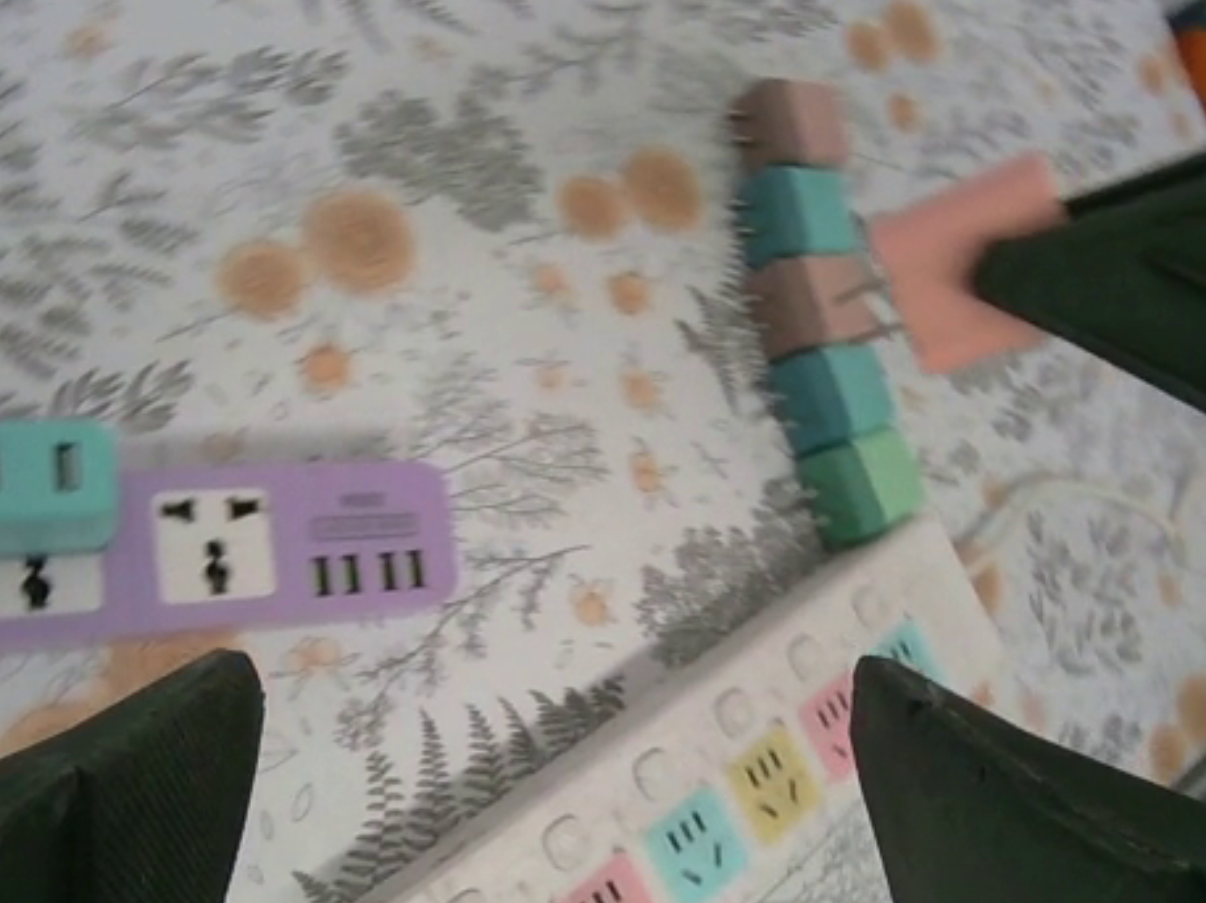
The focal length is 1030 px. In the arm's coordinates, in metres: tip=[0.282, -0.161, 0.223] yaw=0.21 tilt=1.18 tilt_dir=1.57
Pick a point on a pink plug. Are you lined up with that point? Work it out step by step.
Pink plug: at (949, 285)
Where the gripper would land, going straight down: (268, 751)
Offset right in the picture: about 0.119 m
Offset up in the picture: about 0.104 m
Picture right, in the arm's axes = (cos(yaw), sin(yaw)) = (cos(0.21), sin(0.21)) = (0.978, 0.208)
Picture up, in the arm's axes = (-sin(yaw), cos(yaw)) = (-0.208, 0.978)
Move = offset right * picture right + offset up * picture up = 0.119 * (0.978, 0.208) + 0.104 * (-0.208, 0.978) = (0.095, 0.126) m
New position = tip + move = (0.282, -0.161) + (0.095, 0.126) = (0.377, -0.035) m
Distance to move = sqrt(0.095^2 + 0.126^2) = 0.158 m
Lined up (within 0.02 m)? 0.158 >= 0.02, so no
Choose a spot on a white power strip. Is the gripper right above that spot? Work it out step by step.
White power strip: at (685, 846)
Where the gripper would land, going straight down: (268, 751)
Offset right in the picture: about 0.143 m
Offset up in the picture: about -0.030 m
Picture right, in the arm's axes = (cos(yaw), sin(yaw)) = (cos(0.21), sin(0.21)) = (0.978, 0.208)
Picture up, in the arm's axes = (-sin(yaw), cos(yaw)) = (-0.208, 0.978)
Move = offset right * picture right + offset up * picture up = 0.143 * (0.978, 0.208) + (-0.030) * (-0.208, 0.978) = (0.146, 0.000) m
New position = tip + move = (0.282, -0.161) + (0.146, 0.000) = (0.428, -0.161) m
Distance to move = sqrt(0.146^2 + 0.000^2) = 0.146 m
Lined up (within 0.02 m)? 0.146 >= 0.02, so no
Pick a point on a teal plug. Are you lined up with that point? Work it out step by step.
Teal plug: at (25, 483)
Where the gripper would land, going straight down: (268, 751)
Offset right in the picture: about -0.078 m
Offset up in the picture: about 0.056 m
Picture right, in the arm's axes = (cos(yaw), sin(yaw)) = (cos(0.21), sin(0.21)) = (0.978, 0.208)
Picture up, in the arm's axes = (-sin(yaw), cos(yaw)) = (-0.208, 0.978)
Move = offset right * picture right + offset up * picture up = -0.078 * (0.978, 0.208) + 0.056 * (-0.208, 0.978) = (-0.088, 0.039) m
New position = tip + move = (0.282, -0.161) + (-0.088, 0.039) = (0.194, -0.122) m
Distance to move = sqrt((-0.088)^2 + 0.039^2) = 0.096 m
Lined up (within 0.02 m)? 0.096 >= 0.02, so no
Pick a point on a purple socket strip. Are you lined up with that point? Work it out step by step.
Purple socket strip: at (211, 551)
Where the gripper would land, going straight down: (268, 751)
Offset right in the picture: about -0.027 m
Offset up in the picture: about 0.056 m
Picture right, in the arm's axes = (cos(yaw), sin(yaw)) = (cos(0.21), sin(0.21)) = (0.978, 0.208)
Picture up, in the arm's axes = (-sin(yaw), cos(yaw)) = (-0.208, 0.978)
Move = offset right * picture right + offset up * picture up = -0.027 * (0.978, 0.208) + 0.056 * (-0.208, 0.978) = (-0.038, 0.049) m
New position = tip + move = (0.282, -0.161) + (-0.038, 0.049) = (0.244, -0.112) m
Distance to move = sqrt((-0.038)^2 + 0.049^2) = 0.062 m
Lined up (within 0.02 m)? 0.062 >= 0.02, so no
